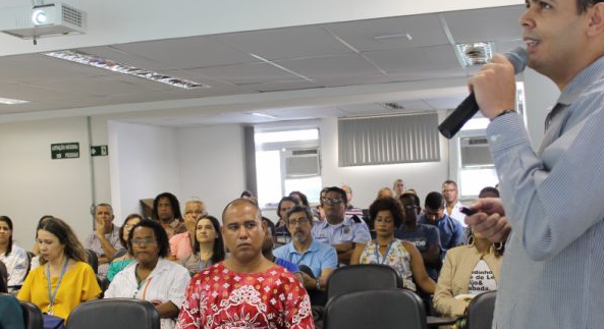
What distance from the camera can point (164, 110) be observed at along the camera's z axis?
28.4 ft

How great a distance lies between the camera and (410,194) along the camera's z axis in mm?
6340

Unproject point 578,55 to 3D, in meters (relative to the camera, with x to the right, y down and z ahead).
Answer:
(0.47, -0.19, 0.99)

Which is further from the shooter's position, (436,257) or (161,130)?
(161,130)

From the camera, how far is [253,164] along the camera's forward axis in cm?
1198

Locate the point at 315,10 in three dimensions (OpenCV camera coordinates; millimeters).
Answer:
(99, -1156, 4318)

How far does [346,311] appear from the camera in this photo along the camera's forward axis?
263 centimetres

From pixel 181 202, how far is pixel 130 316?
9.64 meters

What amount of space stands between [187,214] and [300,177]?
6.23 meters

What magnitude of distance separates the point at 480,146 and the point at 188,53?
714 cm

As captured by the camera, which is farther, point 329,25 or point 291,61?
point 291,61

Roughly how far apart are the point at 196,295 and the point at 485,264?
182cm

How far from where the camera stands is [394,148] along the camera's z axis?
11105 millimetres

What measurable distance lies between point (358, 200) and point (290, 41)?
272 inches

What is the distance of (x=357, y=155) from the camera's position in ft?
37.1

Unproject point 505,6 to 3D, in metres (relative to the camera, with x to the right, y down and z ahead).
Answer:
(1.41, -1.09, 4.00)

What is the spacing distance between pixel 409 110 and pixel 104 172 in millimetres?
5550

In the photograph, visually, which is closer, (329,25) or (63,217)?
(329,25)

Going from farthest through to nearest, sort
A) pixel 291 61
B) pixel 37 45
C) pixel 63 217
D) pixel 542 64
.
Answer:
pixel 63 217, pixel 291 61, pixel 37 45, pixel 542 64

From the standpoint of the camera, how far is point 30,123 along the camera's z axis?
32.6 feet

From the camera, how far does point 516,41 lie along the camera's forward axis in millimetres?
5288

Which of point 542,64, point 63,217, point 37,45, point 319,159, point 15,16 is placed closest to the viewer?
point 542,64

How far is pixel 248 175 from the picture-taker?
11966 mm
